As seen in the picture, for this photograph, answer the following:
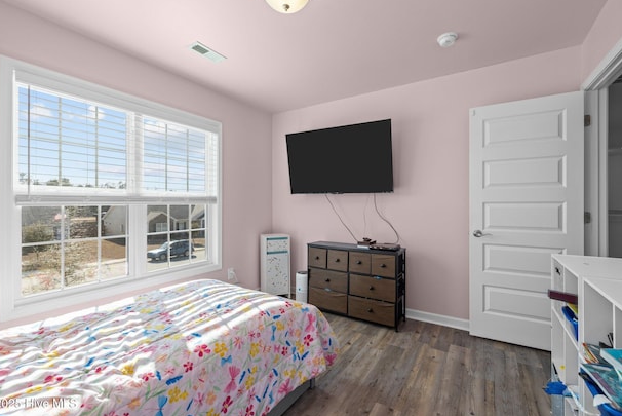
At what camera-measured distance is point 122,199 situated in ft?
8.06

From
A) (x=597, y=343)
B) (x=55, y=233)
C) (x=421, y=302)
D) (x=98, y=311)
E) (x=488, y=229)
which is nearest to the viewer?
(x=597, y=343)

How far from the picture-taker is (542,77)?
2478mm

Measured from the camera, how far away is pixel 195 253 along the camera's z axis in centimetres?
315

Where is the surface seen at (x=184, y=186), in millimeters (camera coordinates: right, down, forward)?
(-1363, -234, 3012)

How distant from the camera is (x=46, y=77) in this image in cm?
199

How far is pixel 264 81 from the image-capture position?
9.84 ft

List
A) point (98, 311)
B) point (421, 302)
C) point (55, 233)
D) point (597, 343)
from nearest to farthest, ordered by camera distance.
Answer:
point (597, 343), point (98, 311), point (55, 233), point (421, 302)

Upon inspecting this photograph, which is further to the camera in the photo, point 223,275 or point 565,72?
point 223,275

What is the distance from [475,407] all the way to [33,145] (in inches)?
136

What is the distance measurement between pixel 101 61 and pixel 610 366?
11.7 feet

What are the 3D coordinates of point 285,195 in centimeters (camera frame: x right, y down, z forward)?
(-36, -18, 402)

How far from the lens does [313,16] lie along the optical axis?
1953 mm

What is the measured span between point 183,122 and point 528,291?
11.9 feet

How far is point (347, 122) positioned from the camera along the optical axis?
137 inches

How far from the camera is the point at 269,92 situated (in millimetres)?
3310

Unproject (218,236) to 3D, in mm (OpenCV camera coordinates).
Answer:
(-1091, 336, 3299)

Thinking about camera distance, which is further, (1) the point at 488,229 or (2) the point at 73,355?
(1) the point at 488,229

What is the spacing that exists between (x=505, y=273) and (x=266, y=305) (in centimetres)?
214

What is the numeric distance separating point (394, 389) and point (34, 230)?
278cm

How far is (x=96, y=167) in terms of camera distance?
2.32 meters

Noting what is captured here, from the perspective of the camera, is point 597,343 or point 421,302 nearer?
point 597,343

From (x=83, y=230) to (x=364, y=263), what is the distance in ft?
8.33
